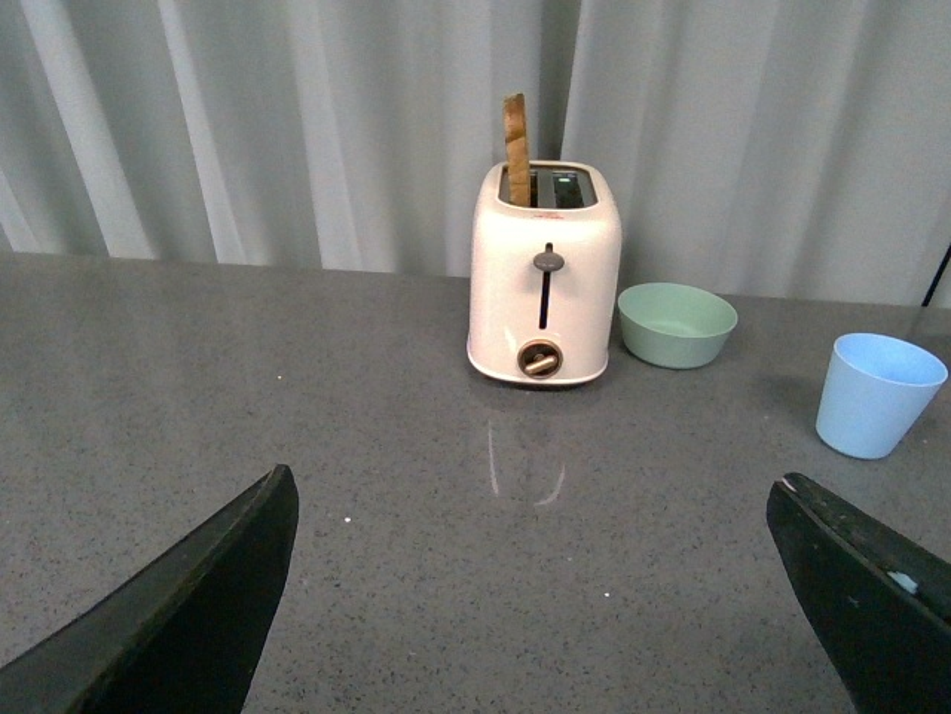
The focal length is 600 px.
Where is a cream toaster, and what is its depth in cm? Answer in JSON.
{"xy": [546, 259], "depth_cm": 46.8}
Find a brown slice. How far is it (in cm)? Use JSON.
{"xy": [513, 110], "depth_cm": 51.6}
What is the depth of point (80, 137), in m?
0.72
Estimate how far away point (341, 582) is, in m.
0.37
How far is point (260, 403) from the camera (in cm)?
53.7
